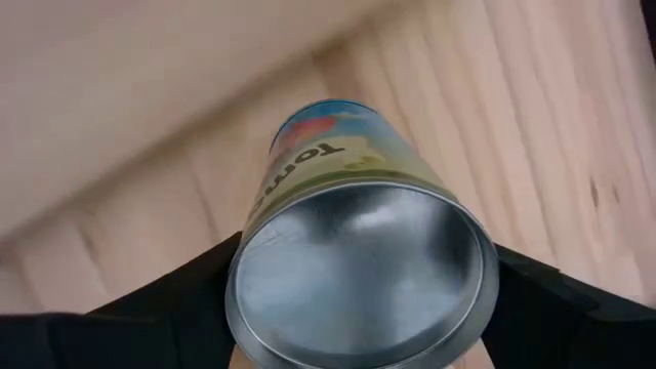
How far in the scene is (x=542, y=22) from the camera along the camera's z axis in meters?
0.27

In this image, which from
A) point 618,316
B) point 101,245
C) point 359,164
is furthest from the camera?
point 101,245

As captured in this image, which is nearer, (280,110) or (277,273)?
(277,273)

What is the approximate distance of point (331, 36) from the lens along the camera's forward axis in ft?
0.70

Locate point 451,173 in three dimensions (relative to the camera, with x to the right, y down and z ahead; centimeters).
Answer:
(10.2, -1.1, 26.9)

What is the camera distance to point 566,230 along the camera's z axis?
286 millimetres

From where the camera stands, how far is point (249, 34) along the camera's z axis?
0.21 metres

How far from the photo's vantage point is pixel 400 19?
25.5cm

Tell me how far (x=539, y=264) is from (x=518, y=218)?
0.756ft

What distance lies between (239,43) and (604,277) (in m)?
0.36

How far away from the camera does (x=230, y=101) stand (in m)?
0.21

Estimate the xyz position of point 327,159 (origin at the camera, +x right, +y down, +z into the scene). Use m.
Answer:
(0.000, -0.007, 0.082)

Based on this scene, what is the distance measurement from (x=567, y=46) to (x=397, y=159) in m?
0.28

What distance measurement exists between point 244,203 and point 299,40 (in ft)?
0.40

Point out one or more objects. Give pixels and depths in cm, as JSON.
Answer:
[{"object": "table", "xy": [533, 92], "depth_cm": 27.2}, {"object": "can", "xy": [353, 255], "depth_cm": 8.9}]

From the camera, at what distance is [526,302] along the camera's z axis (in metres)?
0.07

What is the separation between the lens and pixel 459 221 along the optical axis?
8.5cm

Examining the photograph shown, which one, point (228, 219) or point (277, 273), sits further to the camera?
point (228, 219)
